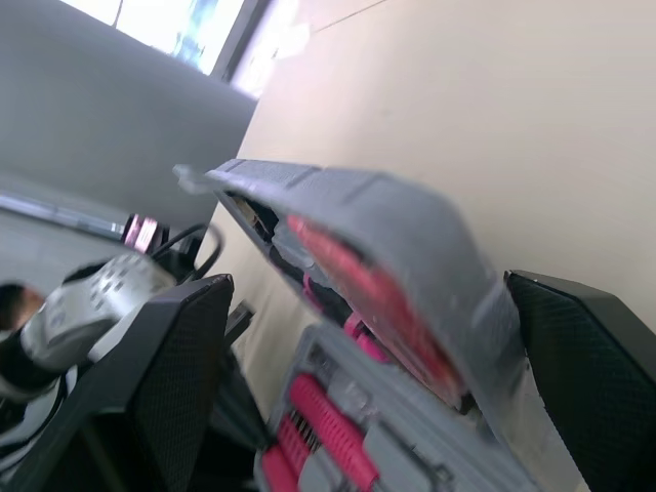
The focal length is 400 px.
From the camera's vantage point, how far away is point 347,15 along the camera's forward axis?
17.79 inches

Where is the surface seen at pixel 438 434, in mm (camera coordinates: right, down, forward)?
(47, 81, 174)

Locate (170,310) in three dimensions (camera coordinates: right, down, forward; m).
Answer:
(-0.028, 0.011, 0.071)

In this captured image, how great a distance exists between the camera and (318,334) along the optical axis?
0.283 metres

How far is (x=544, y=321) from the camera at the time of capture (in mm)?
78

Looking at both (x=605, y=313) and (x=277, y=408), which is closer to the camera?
(x=605, y=313)

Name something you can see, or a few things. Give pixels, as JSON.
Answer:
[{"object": "grey lid", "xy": [410, 224]}]

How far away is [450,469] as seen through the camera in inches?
6.55

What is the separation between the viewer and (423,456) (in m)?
0.182

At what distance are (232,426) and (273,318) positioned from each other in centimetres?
10.9

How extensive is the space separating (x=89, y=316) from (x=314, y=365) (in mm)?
154

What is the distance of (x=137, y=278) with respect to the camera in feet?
0.906

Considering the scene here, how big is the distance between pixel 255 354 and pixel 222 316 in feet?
1.025

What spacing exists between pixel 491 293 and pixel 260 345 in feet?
1.083

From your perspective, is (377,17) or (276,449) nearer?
(276,449)

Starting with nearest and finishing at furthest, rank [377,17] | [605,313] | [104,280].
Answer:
[605,313]
[104,280]
[377,17]

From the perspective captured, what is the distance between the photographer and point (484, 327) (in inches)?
3.18

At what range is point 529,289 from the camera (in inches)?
3.28
